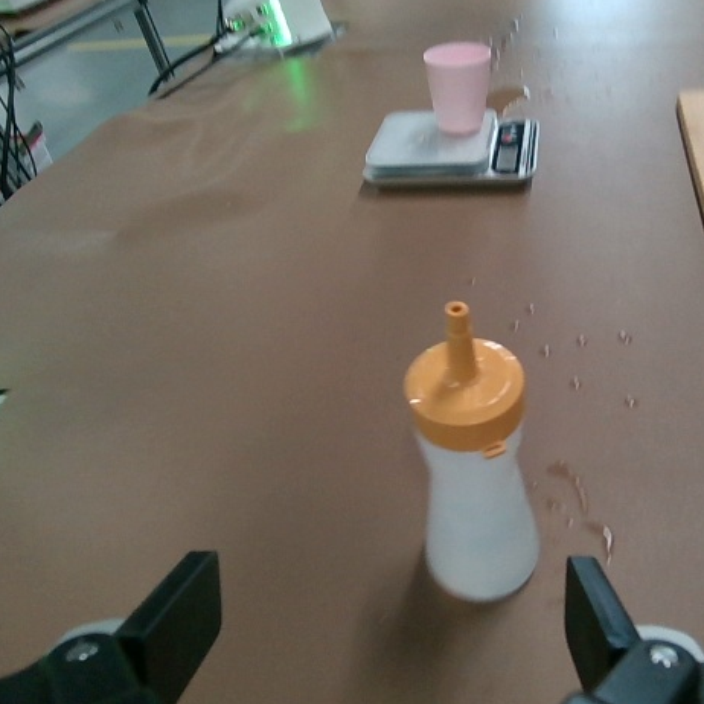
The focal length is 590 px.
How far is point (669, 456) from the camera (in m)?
0.405
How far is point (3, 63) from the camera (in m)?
1.434
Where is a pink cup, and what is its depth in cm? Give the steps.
Position in the image: (457, 67)
Endpoints: (457, 43), (457, 134)
Size in pixels = 134 − 43 = 91 px
Physical size ≈ 10.0 cm
Distance from the camera = focal length × physical size ÷ size in pixels = 590 × 10.0 ÷ 91 = 64.8 cm
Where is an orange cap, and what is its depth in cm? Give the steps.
Position in the image: (465, 384)
Endpoints: (419, 356), (522, 417)
Size in pixels = √((522 − 419)² + (417 − 356)²) = 120 px
Physical size ≈ 5.3 cm
Distance from the camera = focal length × physical size ÷ size in pixels = 590 × 5.3 ÷ 120 = 26.1 cm
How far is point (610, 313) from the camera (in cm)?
51.4
